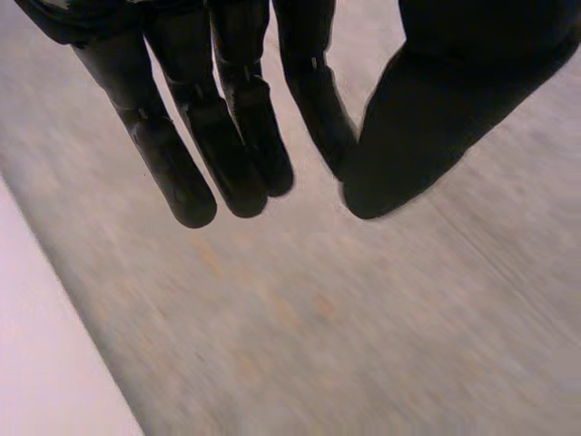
The distance of the surface at (422, 401) from the surface at (321, 367) is about 5.8 inches.
Depth-wise, of the surface at (26, 178) and the surface at (428, 239), the nearer is the surface at (428, 239).
From where the picture was taken, the surface at (321, 367) is about 20.5 inches away.
The distance between the lens and the surface at (60, 373) is 20.2 inches.
From the look of it, the surface at (163, 324) is 22.1 inches from the camera.
The surface at (163, 324) and the surface at (428, 239) sit about 17.3 inches from each other.
Seen from the camera, the surface at (422, 401) lies at a depth of 19.6 inches.
